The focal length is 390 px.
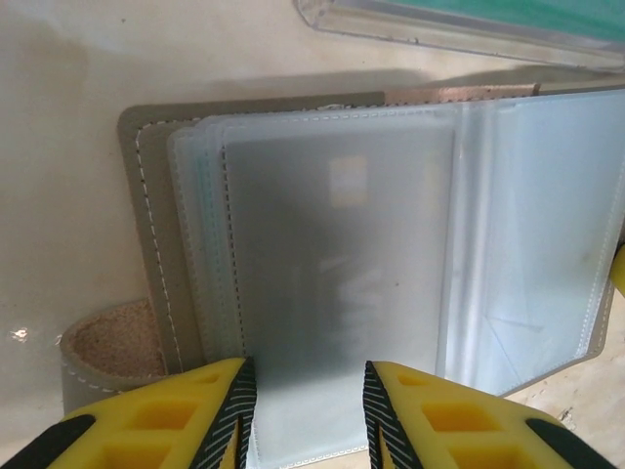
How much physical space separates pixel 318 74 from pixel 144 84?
0.121ft

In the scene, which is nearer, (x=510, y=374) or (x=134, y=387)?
(x=134, y=387)

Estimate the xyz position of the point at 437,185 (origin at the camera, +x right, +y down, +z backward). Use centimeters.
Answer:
(3.2, -1.3, -9.5)

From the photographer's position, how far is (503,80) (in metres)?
0.102

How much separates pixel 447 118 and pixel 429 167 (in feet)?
0.040

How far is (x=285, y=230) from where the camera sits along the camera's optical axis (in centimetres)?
8.5

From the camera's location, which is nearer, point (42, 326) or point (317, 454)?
point (42, 326)

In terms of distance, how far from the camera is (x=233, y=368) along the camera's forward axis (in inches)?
3.25

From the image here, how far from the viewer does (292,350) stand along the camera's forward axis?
94 mm

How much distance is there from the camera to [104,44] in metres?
0.071

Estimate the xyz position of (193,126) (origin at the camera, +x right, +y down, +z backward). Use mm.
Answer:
(-22, -22, -76)

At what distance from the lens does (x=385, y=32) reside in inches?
3.45

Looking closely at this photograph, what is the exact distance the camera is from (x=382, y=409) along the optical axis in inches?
2.95

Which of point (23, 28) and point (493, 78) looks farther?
point (493, 78)

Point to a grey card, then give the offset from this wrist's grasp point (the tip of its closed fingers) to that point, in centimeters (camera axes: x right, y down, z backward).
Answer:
(337,283), offset (0.7, -2.3, 0.1)

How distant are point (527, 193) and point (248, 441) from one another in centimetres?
9.8

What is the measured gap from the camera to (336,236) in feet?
0.292
